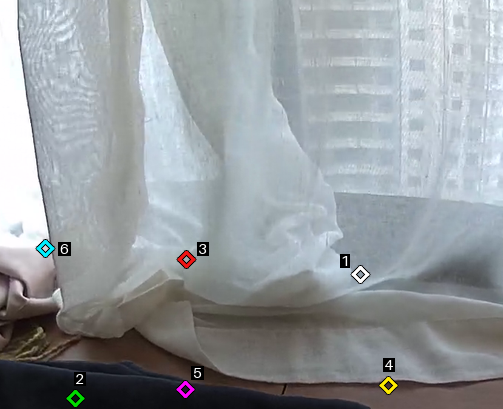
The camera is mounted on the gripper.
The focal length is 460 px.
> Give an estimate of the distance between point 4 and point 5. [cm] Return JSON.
{"answer_cm": 23.6}
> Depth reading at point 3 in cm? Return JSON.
{"answer_cm": 48.7}
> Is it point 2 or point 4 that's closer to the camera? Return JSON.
{"answer": "point 2"}
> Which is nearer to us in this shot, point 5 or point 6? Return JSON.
{"answer": "point 5"}
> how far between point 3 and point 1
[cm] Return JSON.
{"answer_cm": 18.8}
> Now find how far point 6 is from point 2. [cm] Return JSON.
{"answer_cm": 44.6}
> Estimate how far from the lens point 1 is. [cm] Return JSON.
{"answer_cm": 47.5}
